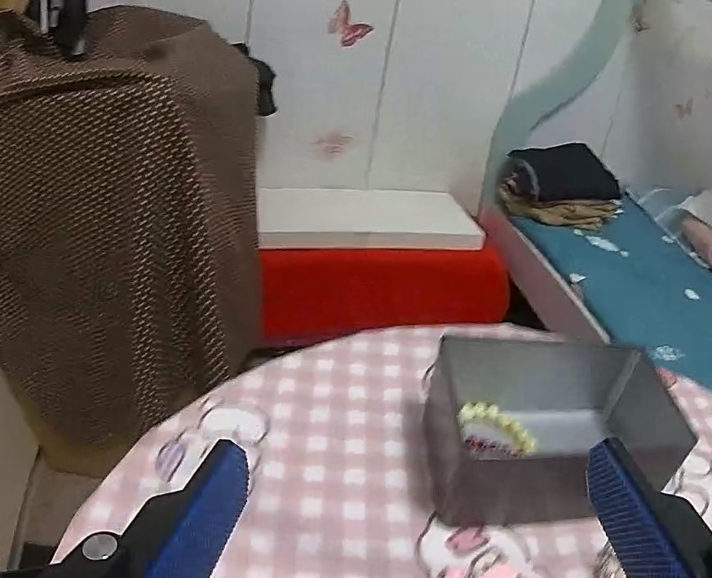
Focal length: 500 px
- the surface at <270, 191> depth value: 148.8 cm
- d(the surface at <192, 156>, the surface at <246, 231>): 39.9 cm
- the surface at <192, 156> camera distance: 67.1 cm
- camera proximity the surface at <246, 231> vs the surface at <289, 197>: The surface at <246, 231>
